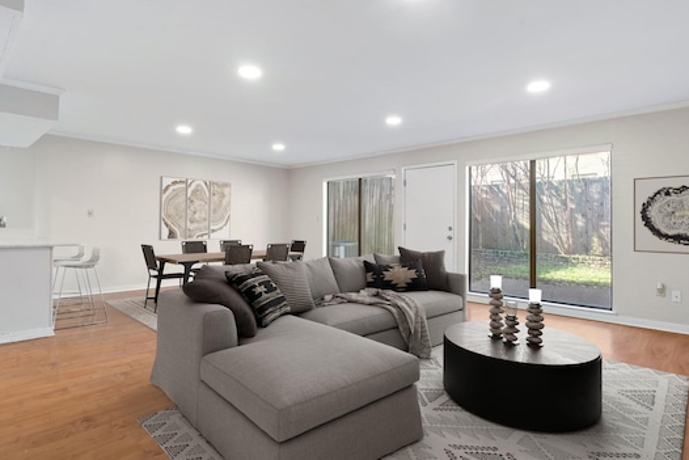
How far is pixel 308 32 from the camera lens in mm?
2654

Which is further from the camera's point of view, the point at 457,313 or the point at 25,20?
the point at 457,313

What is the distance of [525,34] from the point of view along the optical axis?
2.64 m

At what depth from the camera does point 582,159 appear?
5.10 meters

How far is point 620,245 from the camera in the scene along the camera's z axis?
14.9 ft

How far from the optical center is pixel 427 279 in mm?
4086

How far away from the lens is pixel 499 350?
2387mm

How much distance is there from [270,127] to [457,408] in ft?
14.1

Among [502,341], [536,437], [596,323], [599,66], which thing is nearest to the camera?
[536,437]

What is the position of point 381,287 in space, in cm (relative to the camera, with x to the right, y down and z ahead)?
(37, 57, 386)

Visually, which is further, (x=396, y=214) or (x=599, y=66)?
(x=396, y=214)

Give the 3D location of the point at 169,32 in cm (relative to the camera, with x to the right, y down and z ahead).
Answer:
(-122, -138, 267)

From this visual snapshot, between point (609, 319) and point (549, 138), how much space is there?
2.39 metres

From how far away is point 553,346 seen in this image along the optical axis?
8.08 feet

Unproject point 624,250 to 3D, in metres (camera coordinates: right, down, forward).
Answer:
(3.30, 0.24, 4.53)

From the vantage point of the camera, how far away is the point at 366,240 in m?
7.87

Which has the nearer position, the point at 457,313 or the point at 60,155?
the point at 457,313

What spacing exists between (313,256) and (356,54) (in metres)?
5.86

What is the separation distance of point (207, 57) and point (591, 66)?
3163 millimetres

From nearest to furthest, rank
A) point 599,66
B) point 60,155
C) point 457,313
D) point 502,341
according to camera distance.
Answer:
point 502,341 → point 599,66 → point 457,313 → point 60,155

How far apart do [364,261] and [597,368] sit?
2277mm

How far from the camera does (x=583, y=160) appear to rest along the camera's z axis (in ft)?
16.7

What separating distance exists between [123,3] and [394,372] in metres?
2.65
